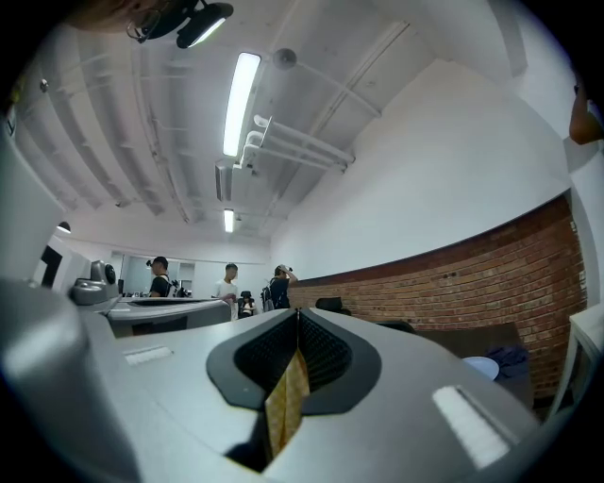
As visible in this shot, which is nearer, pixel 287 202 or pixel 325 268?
pixel 325 268

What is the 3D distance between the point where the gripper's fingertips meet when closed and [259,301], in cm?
487.3

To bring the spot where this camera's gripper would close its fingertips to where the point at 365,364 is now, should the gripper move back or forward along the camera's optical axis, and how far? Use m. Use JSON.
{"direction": "back", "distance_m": 0.054}

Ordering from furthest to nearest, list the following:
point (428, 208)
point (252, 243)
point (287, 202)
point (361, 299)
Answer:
point (252, 243), point (287, 202), point (361, 299), point (428, 208)

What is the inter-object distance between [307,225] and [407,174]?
1.97 meters

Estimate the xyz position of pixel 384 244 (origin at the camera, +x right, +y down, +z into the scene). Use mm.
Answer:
(824, 71, 1300)

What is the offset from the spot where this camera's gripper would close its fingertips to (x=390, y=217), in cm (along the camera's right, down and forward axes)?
(87.3, -25.2, 115.2)

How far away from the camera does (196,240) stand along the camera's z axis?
4.16 meters

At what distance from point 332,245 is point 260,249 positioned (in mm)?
3482

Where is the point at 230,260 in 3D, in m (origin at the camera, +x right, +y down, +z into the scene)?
(-2.355, 0.770, 4.408)

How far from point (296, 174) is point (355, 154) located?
3.481 ft

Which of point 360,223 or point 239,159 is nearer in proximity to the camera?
point 360,223

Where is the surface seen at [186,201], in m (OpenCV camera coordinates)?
(-3.050, -0.960, 3.105)

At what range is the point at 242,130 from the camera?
1.32m

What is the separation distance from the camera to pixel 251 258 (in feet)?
15.46

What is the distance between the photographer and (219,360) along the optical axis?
0.05m

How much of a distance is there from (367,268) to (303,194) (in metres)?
2.06

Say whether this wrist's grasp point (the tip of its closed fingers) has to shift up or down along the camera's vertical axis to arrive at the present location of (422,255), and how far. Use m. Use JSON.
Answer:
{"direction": "down", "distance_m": 0.102}

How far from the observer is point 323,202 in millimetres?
2344

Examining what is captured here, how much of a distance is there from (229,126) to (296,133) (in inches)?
29.25

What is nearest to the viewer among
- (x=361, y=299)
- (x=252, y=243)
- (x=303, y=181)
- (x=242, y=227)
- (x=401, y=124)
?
(x=401, y=124)

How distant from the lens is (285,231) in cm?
391.6

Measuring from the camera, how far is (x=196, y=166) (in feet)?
7.37

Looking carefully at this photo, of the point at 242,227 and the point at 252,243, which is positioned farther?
the point at 252,243

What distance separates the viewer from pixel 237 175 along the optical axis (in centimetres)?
183.3

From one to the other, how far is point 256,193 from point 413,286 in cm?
242.0

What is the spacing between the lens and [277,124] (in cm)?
123.9
